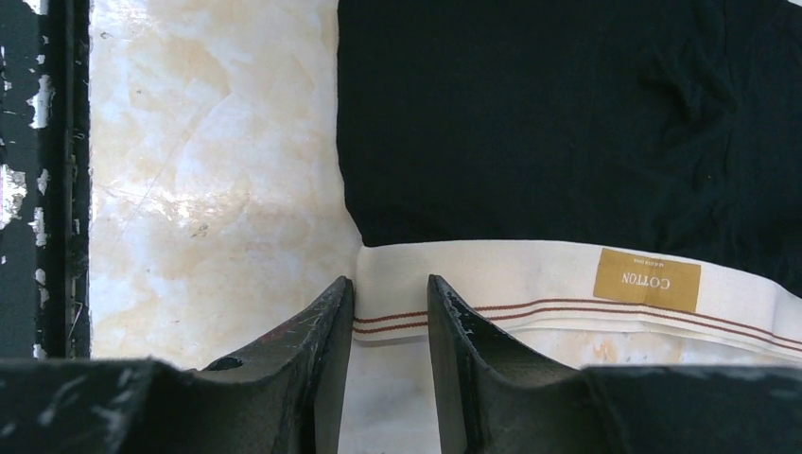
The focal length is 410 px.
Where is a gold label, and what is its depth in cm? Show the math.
Position in the image: (638, 279)
Edge pixels: (644, 302), (651, 258)
Size in the image = sqrt((651 - 644)**2 + (302 - 258)**2) = 45 px
Real size ~ 2.2 cm
Distance = focal length * real size / size in the image = 410 * 2.2 / 45 = 20.0 cm
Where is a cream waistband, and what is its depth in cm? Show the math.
Position in the image: (535, 284)
Edge pixels: (578, 330), (582, 244)
Size in the image = sqrt((582 - 578)**2 + (330 - 244)**2) = 86 px
Real size ~ 4.0 cm
Distance = focal length * real size / size in the image = 410 * 4.0 / 86 = 19.1 cm
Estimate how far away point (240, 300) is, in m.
0.140
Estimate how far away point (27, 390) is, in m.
0.032
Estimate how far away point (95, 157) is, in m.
0.126
